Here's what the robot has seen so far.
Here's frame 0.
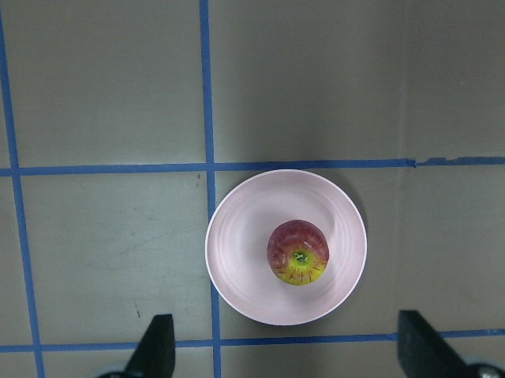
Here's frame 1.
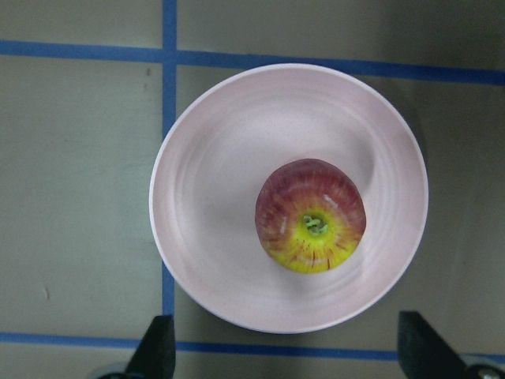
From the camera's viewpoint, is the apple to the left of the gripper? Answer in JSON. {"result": false}
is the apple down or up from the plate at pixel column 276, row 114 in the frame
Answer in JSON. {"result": "down"}
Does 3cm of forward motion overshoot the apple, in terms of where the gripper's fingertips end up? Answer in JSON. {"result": false}
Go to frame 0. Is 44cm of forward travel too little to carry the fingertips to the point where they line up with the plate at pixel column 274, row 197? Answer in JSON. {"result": false}
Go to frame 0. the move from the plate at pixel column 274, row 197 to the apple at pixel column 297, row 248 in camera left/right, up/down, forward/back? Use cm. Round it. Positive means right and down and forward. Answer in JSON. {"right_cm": 2, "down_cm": 6, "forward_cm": -6}
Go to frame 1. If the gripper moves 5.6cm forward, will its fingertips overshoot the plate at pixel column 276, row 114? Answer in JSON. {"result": false}
